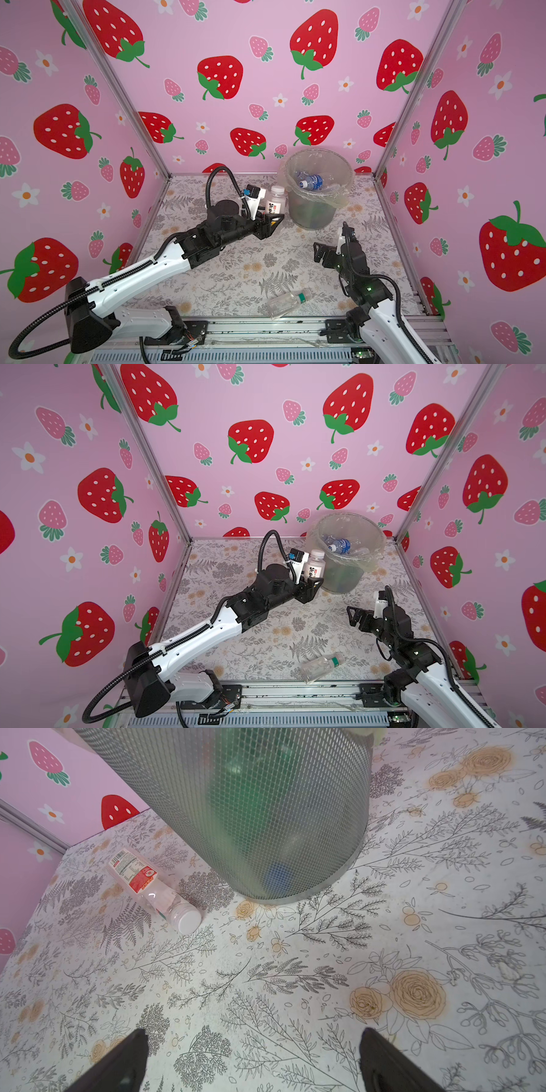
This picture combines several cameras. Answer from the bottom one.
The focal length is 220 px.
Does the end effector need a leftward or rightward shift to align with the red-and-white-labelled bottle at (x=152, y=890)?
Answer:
Left
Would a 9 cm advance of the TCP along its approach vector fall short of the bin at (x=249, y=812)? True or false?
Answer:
True
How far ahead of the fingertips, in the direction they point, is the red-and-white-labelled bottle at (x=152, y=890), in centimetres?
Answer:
24.9 cm
